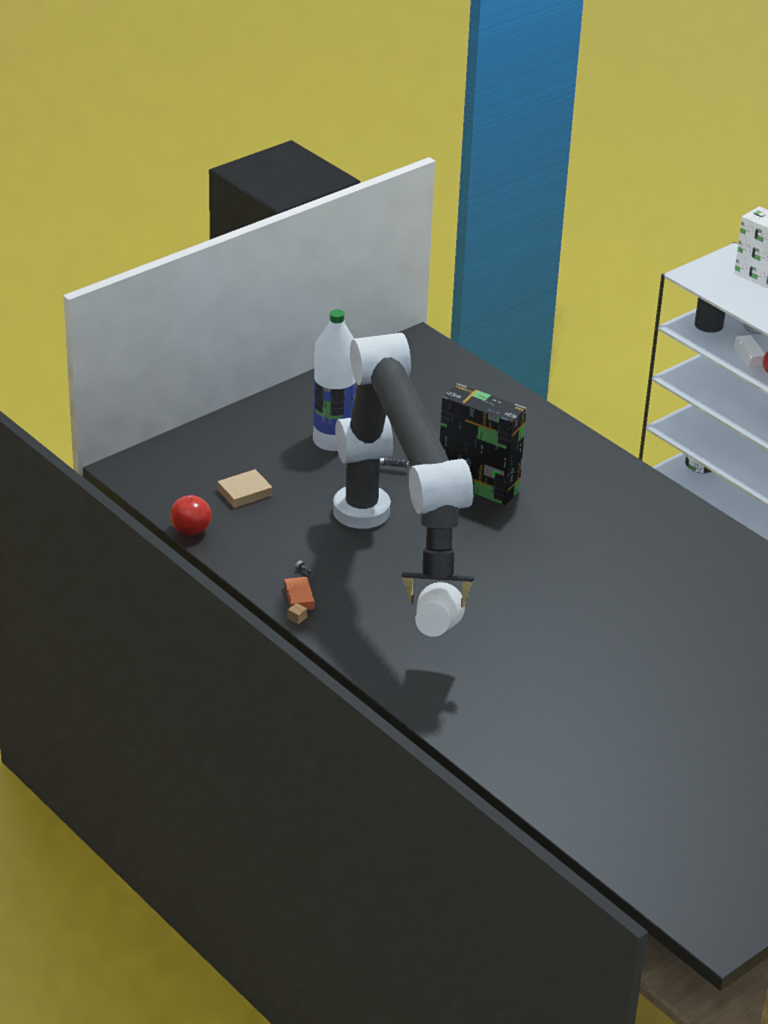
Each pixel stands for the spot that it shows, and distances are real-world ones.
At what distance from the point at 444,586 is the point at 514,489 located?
0.538 meters

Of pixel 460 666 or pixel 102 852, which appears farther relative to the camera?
pixel 102 852

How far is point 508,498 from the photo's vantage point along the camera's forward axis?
182.66 inches

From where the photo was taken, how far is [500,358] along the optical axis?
5.984 m

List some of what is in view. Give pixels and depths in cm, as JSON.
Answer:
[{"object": "cup", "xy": [438, 609], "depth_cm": 408.5}]

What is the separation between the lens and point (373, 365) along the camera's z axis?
423.8 centimetres

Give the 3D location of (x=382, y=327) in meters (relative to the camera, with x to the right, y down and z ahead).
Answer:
(-0.003, -0.415, 5.116)

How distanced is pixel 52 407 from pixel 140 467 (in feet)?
4.838

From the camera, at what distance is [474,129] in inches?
215.83

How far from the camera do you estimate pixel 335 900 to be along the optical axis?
4.027 m

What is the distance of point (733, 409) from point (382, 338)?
142.9cm

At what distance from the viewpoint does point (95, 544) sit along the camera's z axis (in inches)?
166.80

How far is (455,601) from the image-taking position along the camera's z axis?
4.144 meters

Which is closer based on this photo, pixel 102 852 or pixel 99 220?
pixel 102 852

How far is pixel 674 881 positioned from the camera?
12.464 feet

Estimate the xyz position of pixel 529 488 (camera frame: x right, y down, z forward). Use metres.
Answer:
(0.300, -0.048, 4.689)

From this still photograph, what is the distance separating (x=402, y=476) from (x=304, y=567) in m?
0.385

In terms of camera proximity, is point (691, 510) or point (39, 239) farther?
point (39, 239)
